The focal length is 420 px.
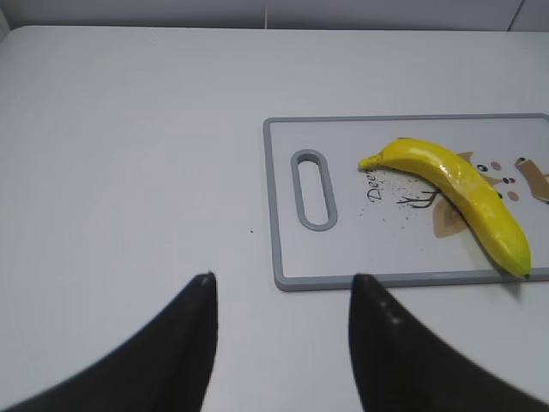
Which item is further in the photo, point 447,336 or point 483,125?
point 483,125

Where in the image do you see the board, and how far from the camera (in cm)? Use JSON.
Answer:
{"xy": [283, 258], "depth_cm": 39.8}

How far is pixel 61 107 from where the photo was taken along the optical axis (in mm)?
540

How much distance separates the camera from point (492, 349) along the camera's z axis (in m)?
0.350

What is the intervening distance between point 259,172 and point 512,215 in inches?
10.58

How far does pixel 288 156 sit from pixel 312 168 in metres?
0.032

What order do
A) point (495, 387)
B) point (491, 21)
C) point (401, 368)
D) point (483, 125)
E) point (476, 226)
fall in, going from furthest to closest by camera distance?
point (491, 21) > point (483, 125) > point (476, 226) > point (401, 368) > point (495, 387)

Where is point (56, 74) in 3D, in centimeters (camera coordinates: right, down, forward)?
(-30.5, -16.5, 58.6)

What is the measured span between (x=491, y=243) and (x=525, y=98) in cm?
28.2

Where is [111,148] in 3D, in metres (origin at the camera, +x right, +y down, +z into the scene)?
(-0.193, -0.052, 0.493)

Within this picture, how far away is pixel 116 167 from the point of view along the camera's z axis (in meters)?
0.474

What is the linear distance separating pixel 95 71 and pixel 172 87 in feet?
0.381

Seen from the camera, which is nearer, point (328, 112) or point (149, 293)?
point (149, 293)

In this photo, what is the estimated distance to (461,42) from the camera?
66.0 centimetres

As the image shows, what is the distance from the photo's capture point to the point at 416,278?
0.384 metres

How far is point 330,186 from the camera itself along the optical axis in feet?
1.494

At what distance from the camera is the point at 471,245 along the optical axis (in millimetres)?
412

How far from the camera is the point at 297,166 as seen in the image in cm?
47.5
